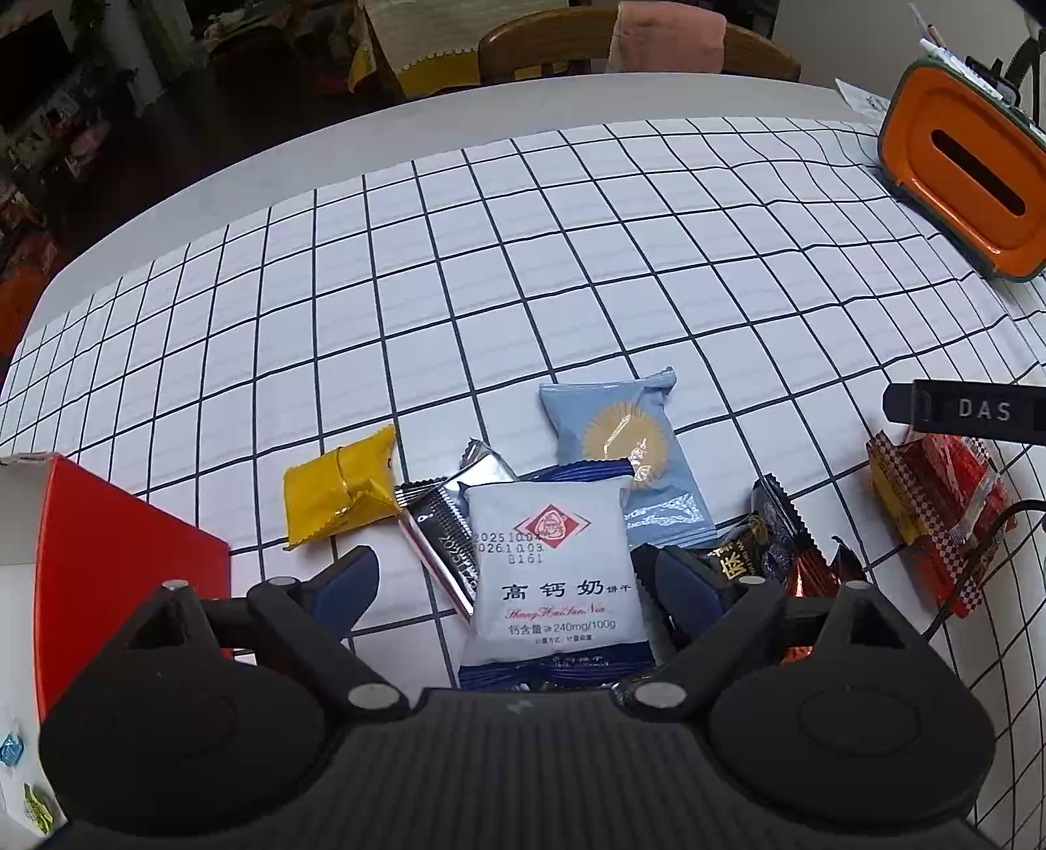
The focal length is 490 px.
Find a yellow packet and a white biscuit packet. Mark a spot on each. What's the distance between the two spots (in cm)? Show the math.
Yellow packet: pixel (339, 491), depth ≈ 18.3 cm
White biscuit packet: pixel (557, 615), depth ≈ 15.0 cm
Offset in the image plane ≈ 9.0 cm
Depth offset = 18.3 - 15.0 = 3.3 cm
Total distance = sqrt(offset in the image plane^2 + depth offset^2) = sqrt(9.0^2 + 3.3^2) = 9.6 cm
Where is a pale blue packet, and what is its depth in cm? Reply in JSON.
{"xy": [597, 420], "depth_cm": 19.9}
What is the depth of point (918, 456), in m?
0.167
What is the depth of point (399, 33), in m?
1.202
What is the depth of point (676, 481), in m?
0.193
